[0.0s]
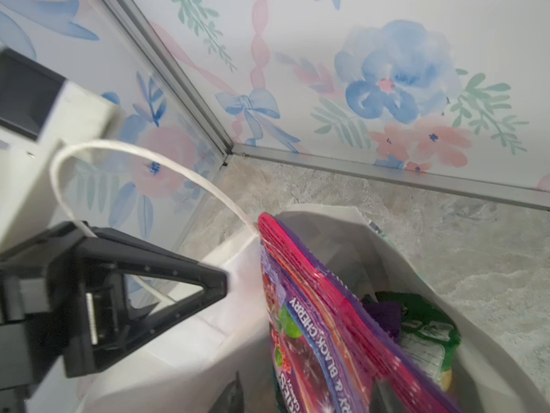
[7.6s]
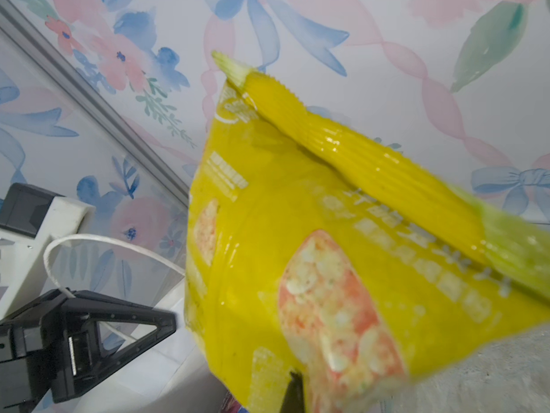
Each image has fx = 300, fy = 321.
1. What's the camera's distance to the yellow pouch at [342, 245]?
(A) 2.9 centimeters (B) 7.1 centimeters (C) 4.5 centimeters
(B) 7.1 centimeters
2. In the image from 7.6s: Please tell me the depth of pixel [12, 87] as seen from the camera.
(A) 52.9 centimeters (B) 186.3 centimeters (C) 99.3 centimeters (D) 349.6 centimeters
(A) 52.9 centimeters
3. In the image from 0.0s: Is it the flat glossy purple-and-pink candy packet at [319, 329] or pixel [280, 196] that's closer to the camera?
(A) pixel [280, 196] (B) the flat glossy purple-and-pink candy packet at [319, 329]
(B) the flat glossy purple-and-pink candy packet at [319, 329]
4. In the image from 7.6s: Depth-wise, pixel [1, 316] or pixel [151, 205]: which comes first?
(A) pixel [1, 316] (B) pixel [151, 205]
(A) pixel [1, 316]
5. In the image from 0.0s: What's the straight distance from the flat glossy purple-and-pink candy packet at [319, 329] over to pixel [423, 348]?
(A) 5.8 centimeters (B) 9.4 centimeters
(B) 9.4 centimeters
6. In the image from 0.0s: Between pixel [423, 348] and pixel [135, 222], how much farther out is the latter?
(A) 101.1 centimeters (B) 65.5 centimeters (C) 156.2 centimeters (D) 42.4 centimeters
(D) 42.4 centimeters
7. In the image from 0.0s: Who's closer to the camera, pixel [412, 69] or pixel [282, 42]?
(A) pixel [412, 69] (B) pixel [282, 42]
(A) pixel [412, 69]
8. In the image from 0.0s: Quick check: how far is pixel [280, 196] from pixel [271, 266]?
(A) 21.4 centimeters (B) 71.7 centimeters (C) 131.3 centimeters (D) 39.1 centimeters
(D) 39.1 centimeters
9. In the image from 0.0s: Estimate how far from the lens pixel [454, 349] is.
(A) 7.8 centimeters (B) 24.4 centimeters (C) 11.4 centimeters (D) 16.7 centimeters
(D) 16.7 centimeters
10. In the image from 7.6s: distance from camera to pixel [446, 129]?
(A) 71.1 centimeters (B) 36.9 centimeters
(B) 36.9 centimeters
